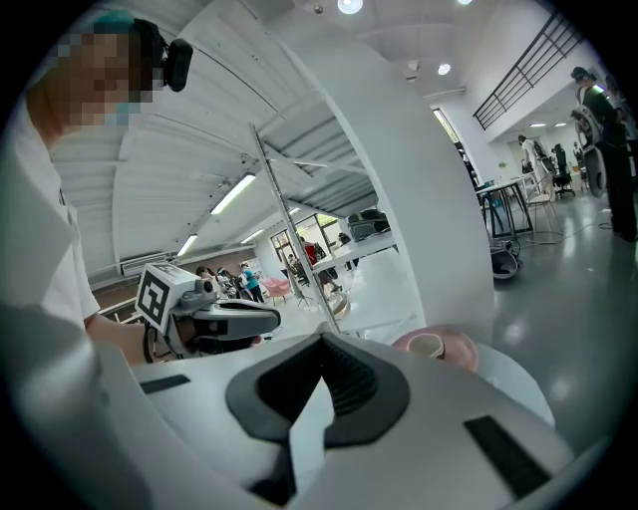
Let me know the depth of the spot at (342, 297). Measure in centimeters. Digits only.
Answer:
118.7
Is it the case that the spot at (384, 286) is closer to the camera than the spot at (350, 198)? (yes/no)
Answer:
Yes.
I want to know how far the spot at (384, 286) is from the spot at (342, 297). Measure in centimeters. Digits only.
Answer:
35.6
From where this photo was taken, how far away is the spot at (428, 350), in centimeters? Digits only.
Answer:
28.9
